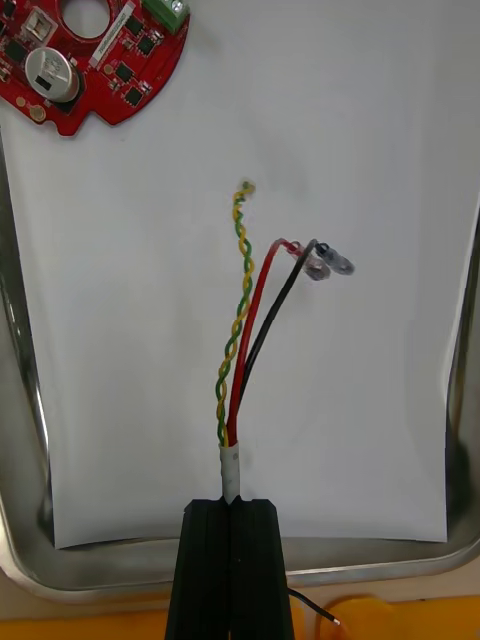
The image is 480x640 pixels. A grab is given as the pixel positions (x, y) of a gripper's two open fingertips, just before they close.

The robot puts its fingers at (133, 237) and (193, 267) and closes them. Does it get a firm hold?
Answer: No

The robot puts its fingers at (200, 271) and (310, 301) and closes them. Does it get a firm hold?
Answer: No

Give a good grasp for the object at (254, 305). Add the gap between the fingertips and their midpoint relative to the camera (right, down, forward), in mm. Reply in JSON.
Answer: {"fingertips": [[190, 301], [296, 335]], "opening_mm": 53, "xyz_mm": [6, 0, 187]}

